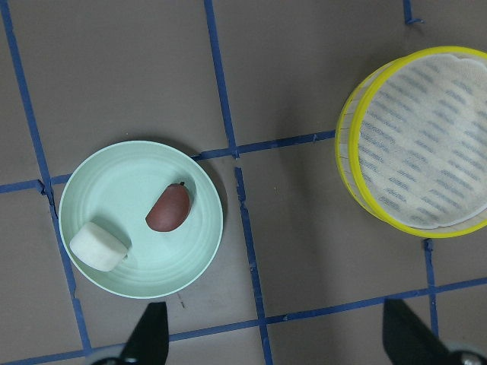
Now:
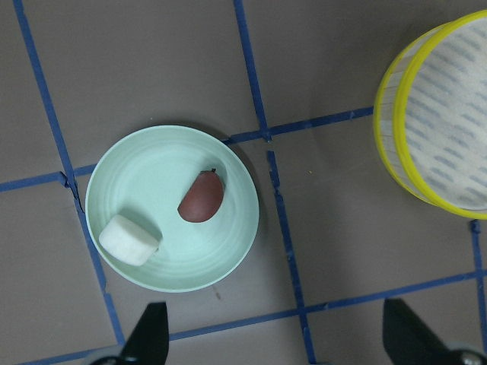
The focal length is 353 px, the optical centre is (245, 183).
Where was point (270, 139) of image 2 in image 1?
[238, 157]
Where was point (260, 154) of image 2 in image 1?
[228, 170]
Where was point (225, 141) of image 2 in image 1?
[195, 157]
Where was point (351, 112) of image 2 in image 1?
[314, 134]
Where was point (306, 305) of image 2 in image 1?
[266, 316]
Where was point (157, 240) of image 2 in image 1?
[126, 248]
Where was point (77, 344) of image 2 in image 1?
[44, 346]
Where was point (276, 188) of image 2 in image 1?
[242, 202]
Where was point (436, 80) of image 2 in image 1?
[390, 109]
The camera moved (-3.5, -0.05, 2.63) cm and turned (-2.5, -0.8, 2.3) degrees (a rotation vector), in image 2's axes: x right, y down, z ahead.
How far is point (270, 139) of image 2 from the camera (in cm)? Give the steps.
In image 1: (238, 157)
Lens distortion: small
Corrected for the turn = (238, 157) rotated by (2.5, 0.8, -2.3) degrees = (242, 142)
Parallax in x = 242 − 270 = -28 px
Pixels from centre = 242 − 245 = -3 px
Depth = (focal length × move right − pixels from centre × move ahead) / parallax = (353 × (-3.5) − (-3) × 2.63) / (-28) = (-1235.5 − (-7.89)) / (-28) = -1227.61 / (-28) = 43.8 cm
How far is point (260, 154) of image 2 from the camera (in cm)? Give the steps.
In image 1: (228, 170)
Lens distortion: small
Corrected for the turn = (228, 170) rotated by (2.5, 0.8, -2.3) degrees = (232, 155)
Parallax in x = 232 − 260 = -28 px
Pixels from centre = 232 − 245 = -13 px
Depth = (focal length × move right − pixels from centre × move ahead) / parallax = (353 × (-3.5) − (-13) × 2.63) / (-28) = (-1235.5 − (-34.19)) / (-28) = -1201.31 / (-28) = 42.9 cm
